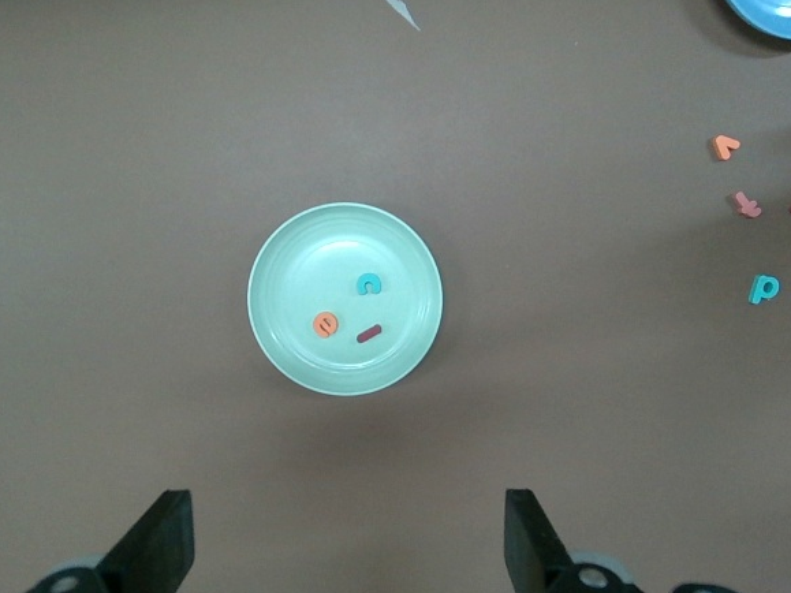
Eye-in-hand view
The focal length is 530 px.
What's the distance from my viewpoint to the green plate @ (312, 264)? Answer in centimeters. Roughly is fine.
It's about 55 centimeters away.
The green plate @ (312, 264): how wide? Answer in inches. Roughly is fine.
8 inches, roughly.
